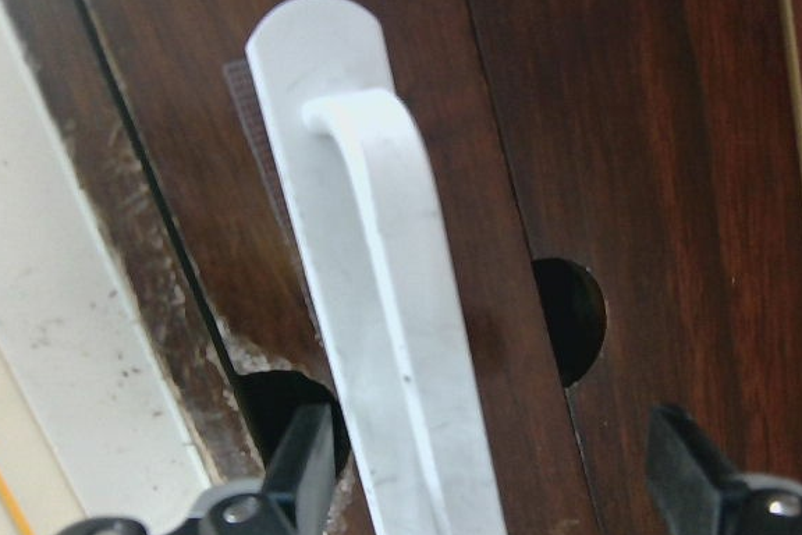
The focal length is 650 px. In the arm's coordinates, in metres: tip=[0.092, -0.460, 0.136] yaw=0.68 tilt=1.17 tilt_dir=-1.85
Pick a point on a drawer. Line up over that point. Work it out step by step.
Drawer: at (639, 135)
Spot straight below the gripper: (488, 417)
Gap right in the picture ~ -0.038 m, after correcting for the viewing angle (in raw pixels, the point is right of the landing spot)
Gap up in the picture ~ 0.037 m
Picture right, in the arm's axes = (cos(yaw), sin(yaw)) = (cos(0.68), sin(0.68)) = (0.778, 0.629)
Picture up, in the arm's axes = (-sin(yaw), cos(yaw)) = (-0.629, 0.778)
Move = gap right * picture right + gap up * picture up = -0.038 * (0.778, 0.629) + 0.037 * (-0.629, 0.778) = (-0.053, 0.005) m
Target = tip + move = (0.092, -0.460) + (-0.053, 0.005) = (0.039, -0.455) m
Distance to move = sqrt((-0.053)**2 + 0.005**2) = 0.053 m
Lined up before the move (within 0.02 m)? 0.053 >= 0.02, so no
